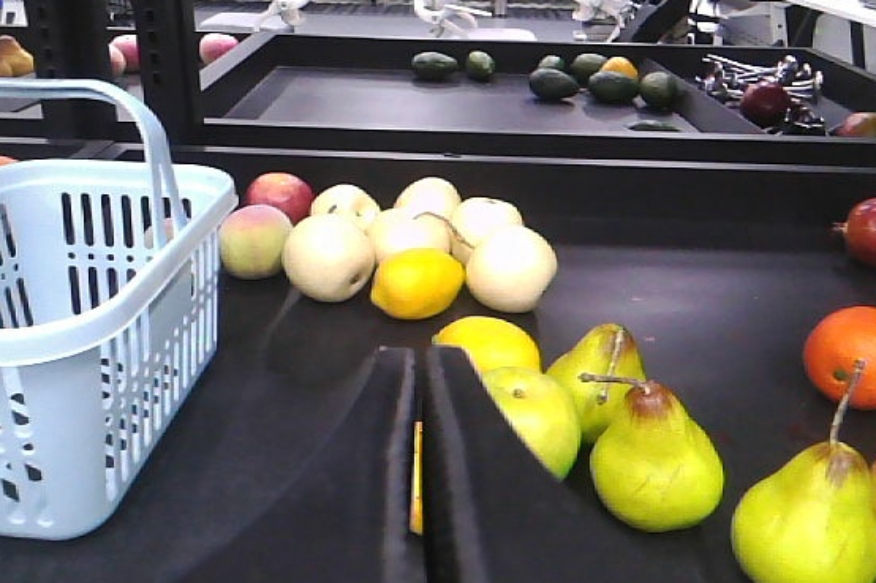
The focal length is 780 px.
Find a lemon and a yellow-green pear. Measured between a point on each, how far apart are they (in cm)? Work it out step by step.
Lemon: pixel (416, 282), depth ≈ 68.2 cm
Yellow-green pear: pixel (657, 463), depth ≈ 44.9 cm
Gap in the image plane ≈ 16.0 cm
Depth gap = 68.2 − 44.9 = 23.3 cm
Distance = √(gap in the image plane² + depth gap²) = √(16.0² + 23.3²) = 28.3 cm
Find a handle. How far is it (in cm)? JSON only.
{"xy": [37, 89], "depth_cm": 45.5}
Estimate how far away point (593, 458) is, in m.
0.48
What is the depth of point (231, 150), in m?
0.95
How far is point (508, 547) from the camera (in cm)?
6.8
